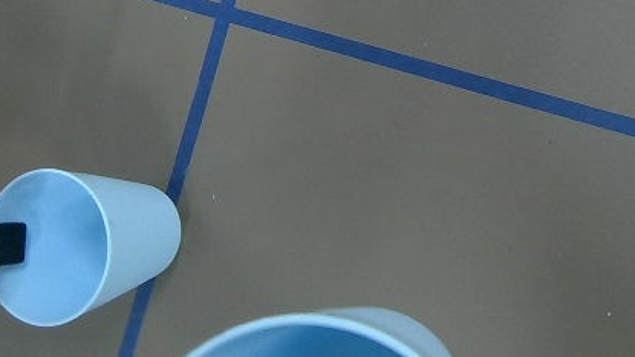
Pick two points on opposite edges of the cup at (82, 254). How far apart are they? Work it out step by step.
Actual span ≈ 7.7 cm
Edges: (81, 314), (85, 175)
Span in the image = sqrt((85 - 81)^2 + (314 - 175)^2) = 139 px
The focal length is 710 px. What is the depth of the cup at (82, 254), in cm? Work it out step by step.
Distance from the camera = focal length * actual span / span in the image = 710 * 7.7 / 139 = 39.3 cm
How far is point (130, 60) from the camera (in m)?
0.456
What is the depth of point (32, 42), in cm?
46.9
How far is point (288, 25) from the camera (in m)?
0.438
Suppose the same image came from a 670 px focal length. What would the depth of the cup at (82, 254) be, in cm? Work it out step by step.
Distance from the camera = focal length * actual span / span in the image = 670 * 7.7 / 139 = 37.1 cm
